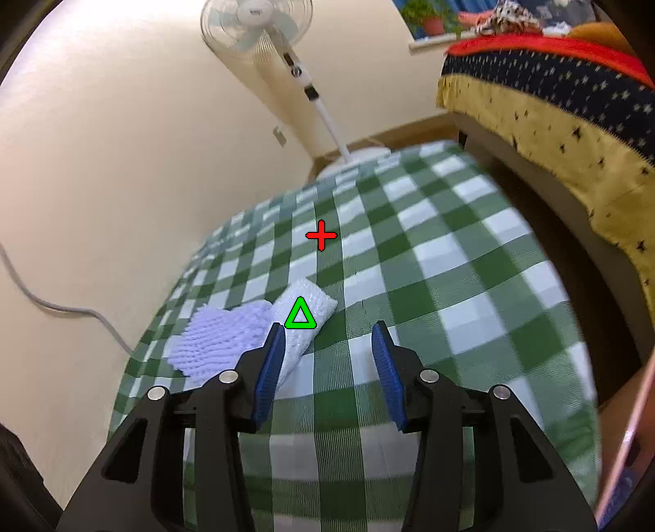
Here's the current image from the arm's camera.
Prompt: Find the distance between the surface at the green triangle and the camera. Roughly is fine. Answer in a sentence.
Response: The camera's distance to the surface at the green triangle comes out to 18 cm.

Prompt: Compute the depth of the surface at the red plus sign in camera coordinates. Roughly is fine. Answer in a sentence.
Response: From the viewpoint of this photo, the surface at the red plus sign is 27 cm away.

